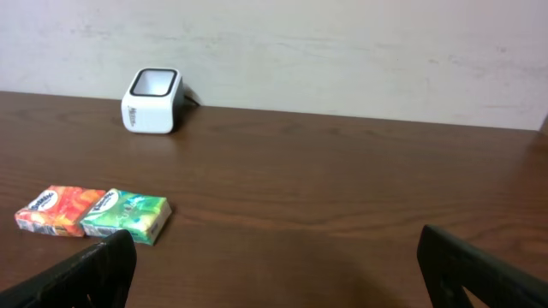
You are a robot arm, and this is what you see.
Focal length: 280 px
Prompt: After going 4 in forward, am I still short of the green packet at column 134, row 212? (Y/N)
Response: Y

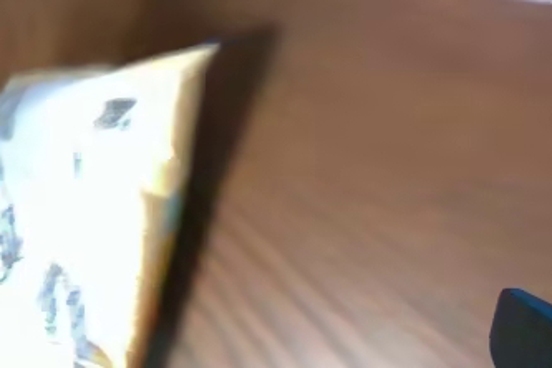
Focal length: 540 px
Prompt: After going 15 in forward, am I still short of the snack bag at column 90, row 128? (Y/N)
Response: N

